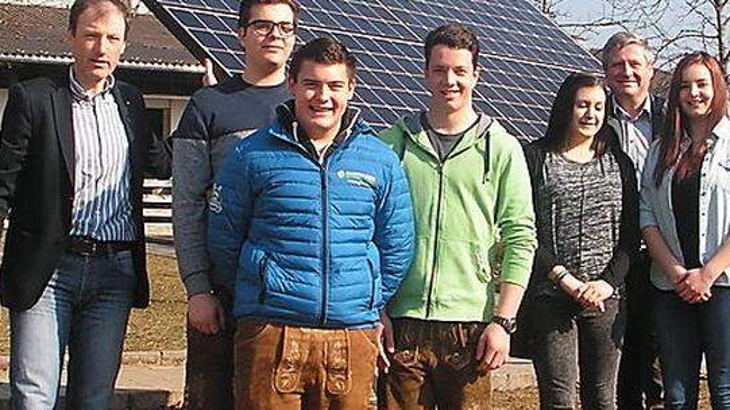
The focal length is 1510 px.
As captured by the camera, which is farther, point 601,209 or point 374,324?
point 601,209

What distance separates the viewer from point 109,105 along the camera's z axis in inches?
220

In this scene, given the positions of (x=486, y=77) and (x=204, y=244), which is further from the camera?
(x=486, y=77)

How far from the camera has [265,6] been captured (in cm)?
541

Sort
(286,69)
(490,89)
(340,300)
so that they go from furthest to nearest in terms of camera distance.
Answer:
(490,89) → (286,69) → (340,300)

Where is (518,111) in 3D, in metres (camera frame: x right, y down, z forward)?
(0.86, -0.52, 8.49)

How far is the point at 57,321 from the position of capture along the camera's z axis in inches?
212

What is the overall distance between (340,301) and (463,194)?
2.26 ft

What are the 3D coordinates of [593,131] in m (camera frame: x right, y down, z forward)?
(0.89, -0.29, 5.95)

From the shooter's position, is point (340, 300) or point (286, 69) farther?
point (286, 69)

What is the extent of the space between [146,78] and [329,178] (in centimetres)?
2604

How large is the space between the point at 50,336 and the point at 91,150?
69 centimetres

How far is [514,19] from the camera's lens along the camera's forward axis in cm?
1035

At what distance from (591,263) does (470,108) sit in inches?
36.0

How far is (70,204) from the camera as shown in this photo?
5429 mm

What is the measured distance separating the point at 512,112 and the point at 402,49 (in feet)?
2.45

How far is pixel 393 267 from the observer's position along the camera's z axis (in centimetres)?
507

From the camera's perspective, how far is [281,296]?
15.8 ft

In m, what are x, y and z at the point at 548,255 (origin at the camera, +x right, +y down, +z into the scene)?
(0.72, 0.20, 5.93)

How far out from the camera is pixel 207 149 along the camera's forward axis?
5.35 meters

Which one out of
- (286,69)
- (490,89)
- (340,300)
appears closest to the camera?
(340,300)

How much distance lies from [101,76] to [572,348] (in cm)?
212

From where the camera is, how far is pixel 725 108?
614 cm
